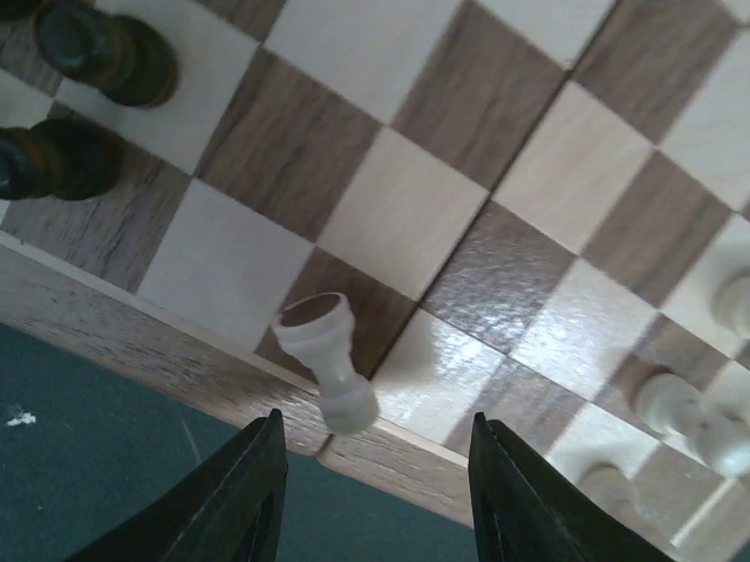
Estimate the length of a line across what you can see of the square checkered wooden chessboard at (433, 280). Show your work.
Actual span ≈ 15.3 cm
Edge pixels: (106, 280), (722, 280)
Apparent span = 722 - 106 = 616 px
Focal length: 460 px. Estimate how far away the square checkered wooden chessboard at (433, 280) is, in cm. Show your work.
Distance from the camera = focal length × actual span / apparent span = 460 × 15.3 / 616 = 11.4 cm
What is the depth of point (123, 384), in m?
0.137
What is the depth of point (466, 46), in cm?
9.6
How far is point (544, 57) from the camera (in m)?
0.098
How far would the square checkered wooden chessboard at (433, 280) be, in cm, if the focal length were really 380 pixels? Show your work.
Distance from the camera = focal length × actual span / apparent span = 380 × 15.3 / 616 = 9.4 cm
